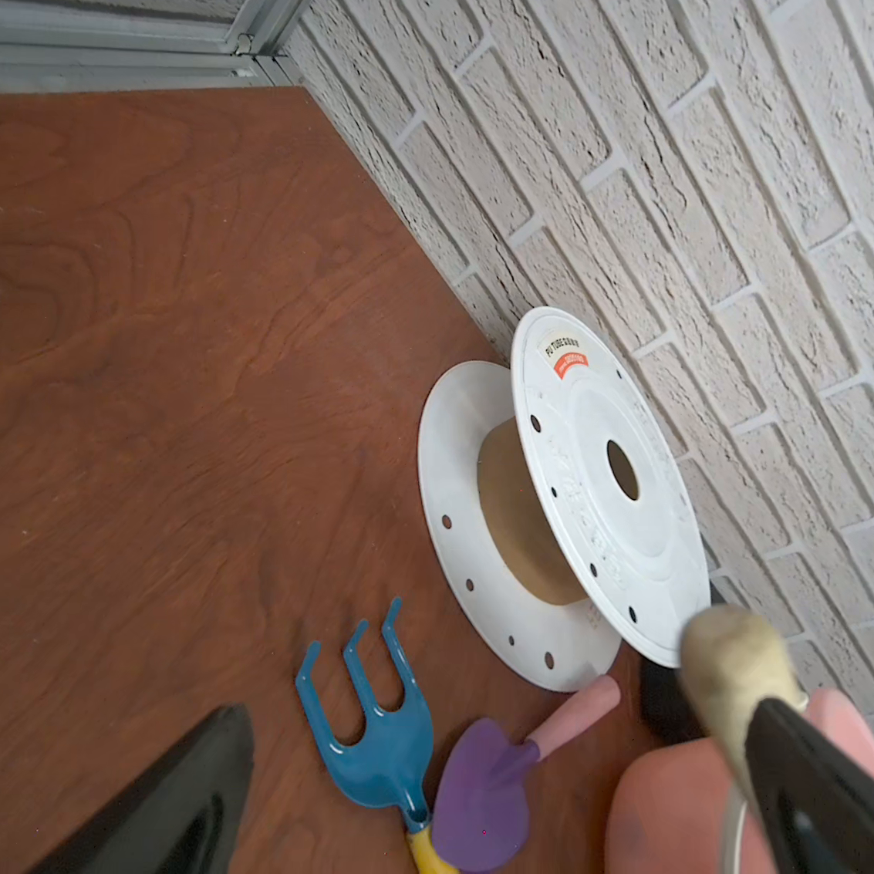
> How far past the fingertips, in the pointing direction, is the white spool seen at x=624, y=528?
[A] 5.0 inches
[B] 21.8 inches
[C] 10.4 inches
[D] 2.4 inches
[C] 10.4 inches
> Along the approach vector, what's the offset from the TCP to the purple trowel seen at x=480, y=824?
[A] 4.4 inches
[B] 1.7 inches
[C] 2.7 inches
[A] 4.4 inches
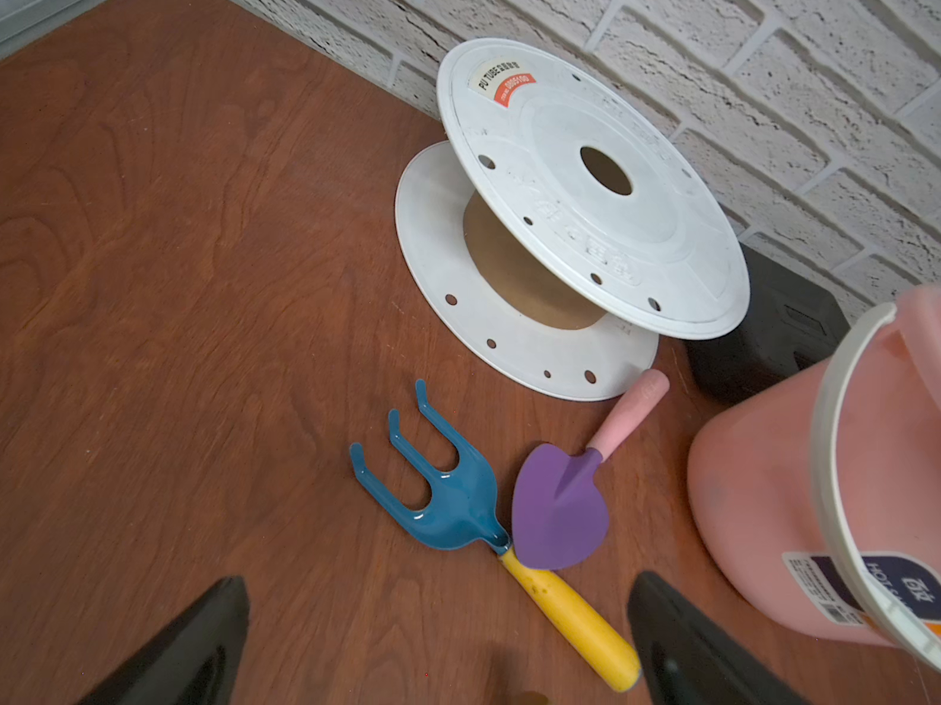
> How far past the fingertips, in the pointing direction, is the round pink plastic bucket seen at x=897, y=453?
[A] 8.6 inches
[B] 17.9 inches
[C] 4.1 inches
[C] 4.1 inches
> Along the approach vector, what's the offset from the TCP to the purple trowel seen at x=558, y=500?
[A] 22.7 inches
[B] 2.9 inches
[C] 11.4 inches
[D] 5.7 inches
[D] 5.7 inches
